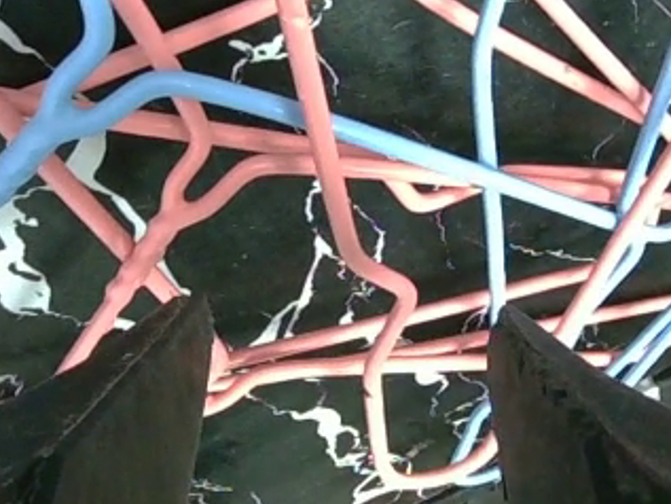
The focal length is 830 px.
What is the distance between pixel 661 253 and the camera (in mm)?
248

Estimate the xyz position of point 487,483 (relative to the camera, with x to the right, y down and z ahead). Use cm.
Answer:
(5.9, 8.9, 32.5)

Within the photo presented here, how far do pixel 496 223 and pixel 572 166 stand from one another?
0.042m

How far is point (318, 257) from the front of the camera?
7.95 inches

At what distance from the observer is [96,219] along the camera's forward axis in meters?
0.159

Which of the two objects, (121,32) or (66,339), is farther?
(66,339)

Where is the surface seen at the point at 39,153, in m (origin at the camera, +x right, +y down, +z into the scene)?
(-0.046, -0.015, 0.129)

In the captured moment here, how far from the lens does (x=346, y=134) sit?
0.145 meters

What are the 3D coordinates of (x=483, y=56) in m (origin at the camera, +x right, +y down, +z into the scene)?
(0.027, -0.036, 0.149)

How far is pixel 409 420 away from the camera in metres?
0.269

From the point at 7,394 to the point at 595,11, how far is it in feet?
0.530

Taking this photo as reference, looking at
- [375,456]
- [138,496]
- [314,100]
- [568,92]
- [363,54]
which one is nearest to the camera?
[138,496]

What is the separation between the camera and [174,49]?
0.146 metres

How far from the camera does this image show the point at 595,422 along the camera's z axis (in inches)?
3.45

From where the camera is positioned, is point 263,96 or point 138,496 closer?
point 138,496

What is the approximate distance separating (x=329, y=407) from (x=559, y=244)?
0.271ft

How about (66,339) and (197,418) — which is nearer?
(197,418)

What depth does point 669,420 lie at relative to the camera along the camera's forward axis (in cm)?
9.0

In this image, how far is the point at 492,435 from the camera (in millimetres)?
280

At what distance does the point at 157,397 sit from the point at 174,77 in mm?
51

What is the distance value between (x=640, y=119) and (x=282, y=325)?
10.3 cm

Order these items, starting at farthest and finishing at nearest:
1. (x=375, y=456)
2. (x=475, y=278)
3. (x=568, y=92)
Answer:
(x=375, y=456), (x=475, y=278), (x=568, y=92)
